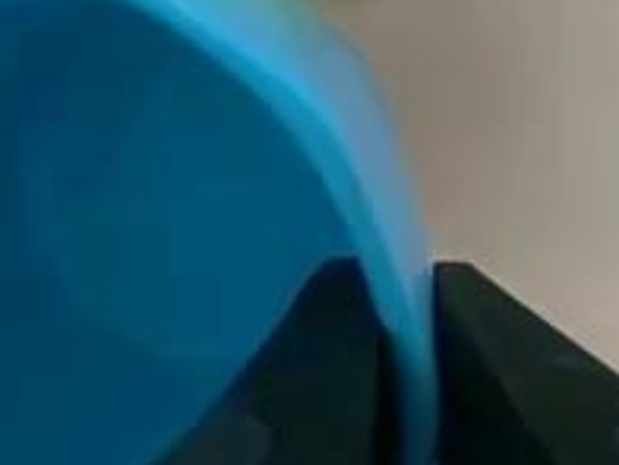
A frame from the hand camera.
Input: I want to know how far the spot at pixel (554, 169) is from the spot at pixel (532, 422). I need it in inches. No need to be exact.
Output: 6 in
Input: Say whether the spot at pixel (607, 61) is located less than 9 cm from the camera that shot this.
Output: nope
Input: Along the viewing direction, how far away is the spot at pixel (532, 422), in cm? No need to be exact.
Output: 7 cm
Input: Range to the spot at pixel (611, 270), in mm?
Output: 219 mm
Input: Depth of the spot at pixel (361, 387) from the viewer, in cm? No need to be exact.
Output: 8 cm
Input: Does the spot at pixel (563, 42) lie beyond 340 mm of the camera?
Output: nope
